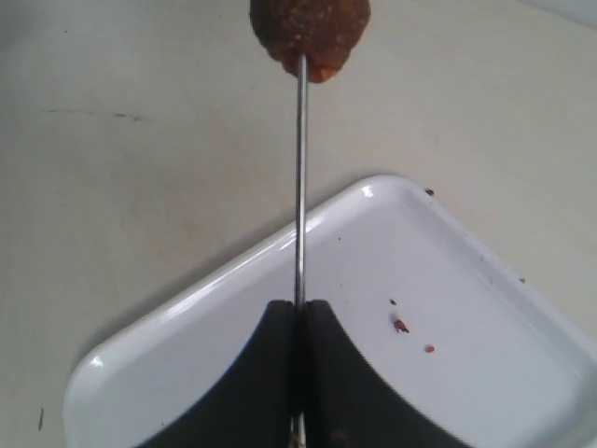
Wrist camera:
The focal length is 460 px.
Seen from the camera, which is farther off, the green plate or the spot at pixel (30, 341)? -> I can't spot any green plate.
what depth is the spot at pixel (87, 276) at -> Roughly 34.5 cm
Which one is closer up, the date or the spot at pixel (215, 141)? -> The date
Find the tray and give the pixel. -> (234, 327)
Compute the depth of the spot at pixel (504, 243) in camera coordinates. -> Roughly 26.2 cm
